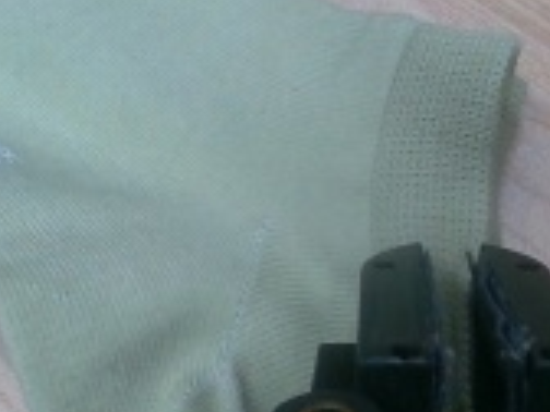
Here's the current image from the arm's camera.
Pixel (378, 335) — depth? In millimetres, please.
76
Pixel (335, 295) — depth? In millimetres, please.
93
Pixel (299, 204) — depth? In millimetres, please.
99
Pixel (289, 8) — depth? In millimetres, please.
122
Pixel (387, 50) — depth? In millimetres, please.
105
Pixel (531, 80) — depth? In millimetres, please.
132
